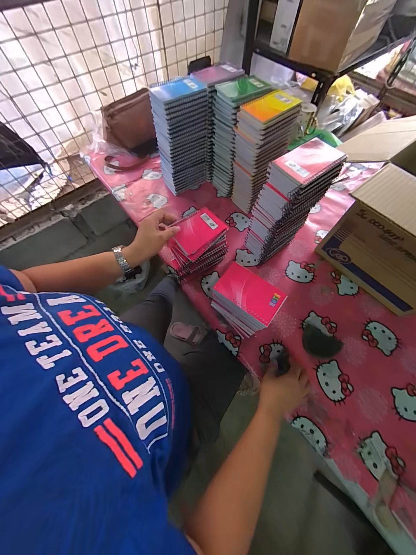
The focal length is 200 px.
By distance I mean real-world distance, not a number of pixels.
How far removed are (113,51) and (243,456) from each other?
4.129 feet

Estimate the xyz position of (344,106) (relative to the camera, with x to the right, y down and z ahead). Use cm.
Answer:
(73.7, -92.1, 109.0)

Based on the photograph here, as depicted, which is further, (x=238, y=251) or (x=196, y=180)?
(x=196, y=180)

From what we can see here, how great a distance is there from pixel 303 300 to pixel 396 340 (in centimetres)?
23.8

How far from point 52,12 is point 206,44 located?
61.1cm

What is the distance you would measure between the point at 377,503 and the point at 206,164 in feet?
3.11

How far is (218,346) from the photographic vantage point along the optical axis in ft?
1.80

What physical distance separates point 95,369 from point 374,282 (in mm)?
649

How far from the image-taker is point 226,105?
519 millimetres

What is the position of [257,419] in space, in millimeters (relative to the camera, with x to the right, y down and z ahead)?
(94, 267, 380)

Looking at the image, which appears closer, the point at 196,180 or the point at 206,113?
the point at 206,113

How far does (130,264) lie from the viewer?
0.43 meters

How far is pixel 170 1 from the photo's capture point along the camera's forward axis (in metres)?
0.74

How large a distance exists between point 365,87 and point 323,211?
125.8cm

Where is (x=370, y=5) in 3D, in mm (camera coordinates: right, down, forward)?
(539, -905, 672)

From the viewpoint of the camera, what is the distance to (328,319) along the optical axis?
0.54 metres

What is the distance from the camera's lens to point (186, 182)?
733mm

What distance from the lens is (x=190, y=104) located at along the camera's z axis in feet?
1.74

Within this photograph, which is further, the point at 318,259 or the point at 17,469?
the point at 318,259

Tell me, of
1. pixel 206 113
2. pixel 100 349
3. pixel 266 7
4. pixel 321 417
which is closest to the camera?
pixel 100 349

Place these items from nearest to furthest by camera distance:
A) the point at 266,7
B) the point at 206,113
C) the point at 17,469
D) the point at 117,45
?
the point at 17,469 < the point at 206,113 < the point at 117,45 < the point at 266,7

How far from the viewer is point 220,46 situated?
3.089 ft

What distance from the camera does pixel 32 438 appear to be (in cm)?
15.0
